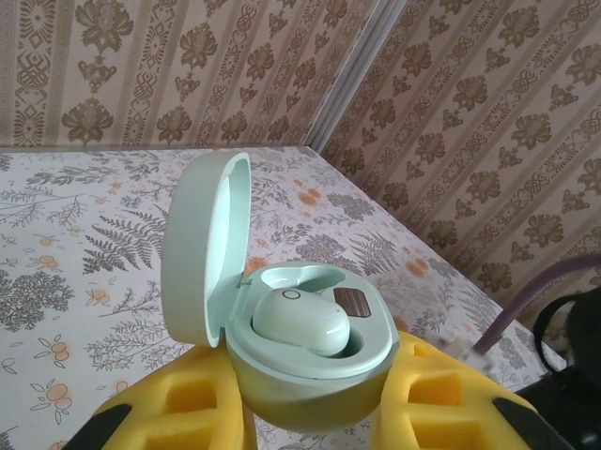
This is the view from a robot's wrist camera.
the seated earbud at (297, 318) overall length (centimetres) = 2.1
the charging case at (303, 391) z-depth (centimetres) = 6.7
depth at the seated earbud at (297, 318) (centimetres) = 7.5
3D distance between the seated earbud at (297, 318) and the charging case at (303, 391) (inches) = 0.6
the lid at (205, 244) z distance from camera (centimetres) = 6.2
